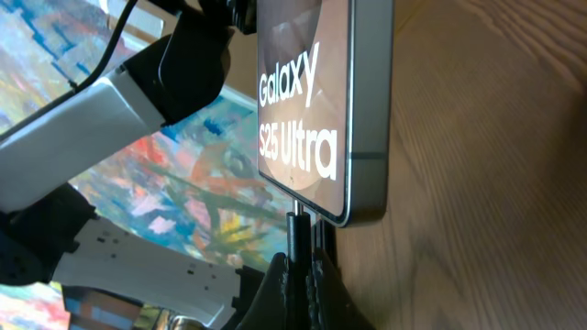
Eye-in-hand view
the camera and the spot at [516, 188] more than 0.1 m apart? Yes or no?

yes

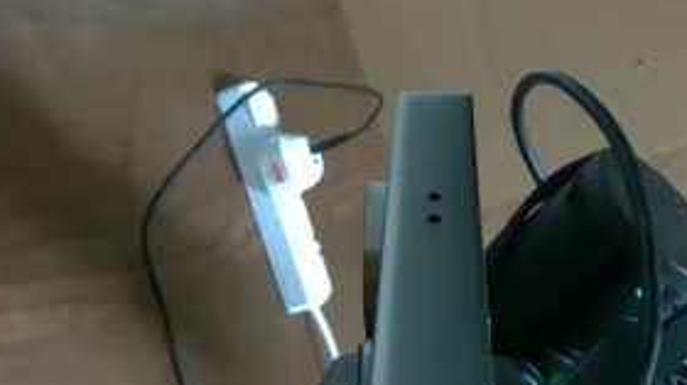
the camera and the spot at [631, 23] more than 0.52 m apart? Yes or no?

yes

